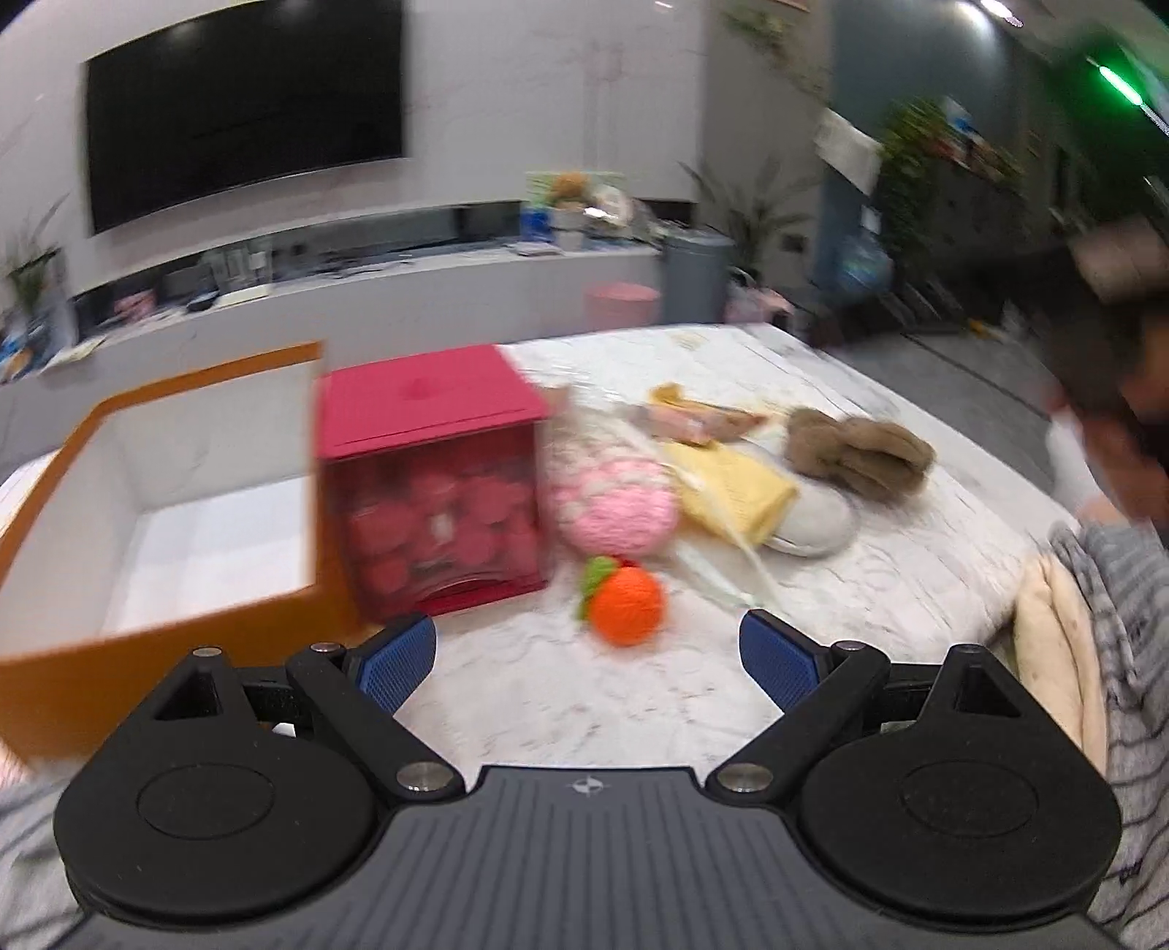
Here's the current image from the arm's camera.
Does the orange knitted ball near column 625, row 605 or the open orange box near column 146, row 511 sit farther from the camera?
open orange box
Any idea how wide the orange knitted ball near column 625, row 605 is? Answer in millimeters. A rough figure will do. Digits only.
46
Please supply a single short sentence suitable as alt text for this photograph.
A robotic gripper faces a cluttered marble-patterned tabletop in a living room.
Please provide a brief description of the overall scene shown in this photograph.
The photograph shows an indoor living space in which a black gripper with two jaws faces a table holding boxes and assorted soft items. A low cabinet and several plants are visible in the background. Part of the image is blurred, and a person is partly visible at the right.
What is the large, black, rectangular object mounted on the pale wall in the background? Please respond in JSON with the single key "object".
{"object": "television"}
